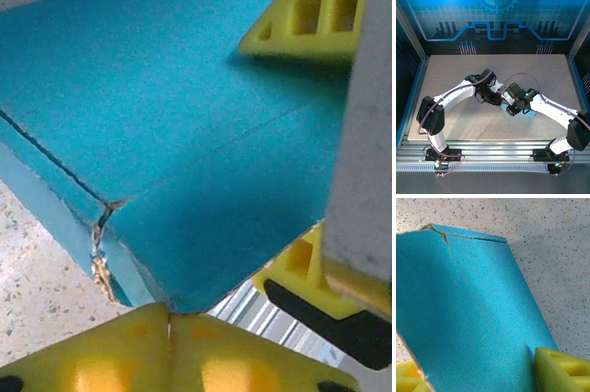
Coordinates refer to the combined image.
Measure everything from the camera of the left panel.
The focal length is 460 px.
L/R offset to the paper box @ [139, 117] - left: 8 mm
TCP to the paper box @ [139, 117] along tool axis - 47 mm
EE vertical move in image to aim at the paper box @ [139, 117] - up
